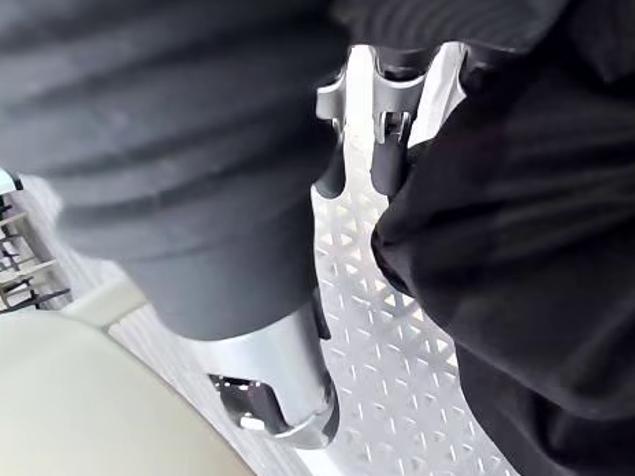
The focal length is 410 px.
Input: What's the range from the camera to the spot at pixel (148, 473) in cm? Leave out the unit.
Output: 23.2
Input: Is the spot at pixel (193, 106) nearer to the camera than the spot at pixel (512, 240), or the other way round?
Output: spot at pixel (193, 106)
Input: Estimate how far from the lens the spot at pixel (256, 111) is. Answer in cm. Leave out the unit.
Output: 5.0
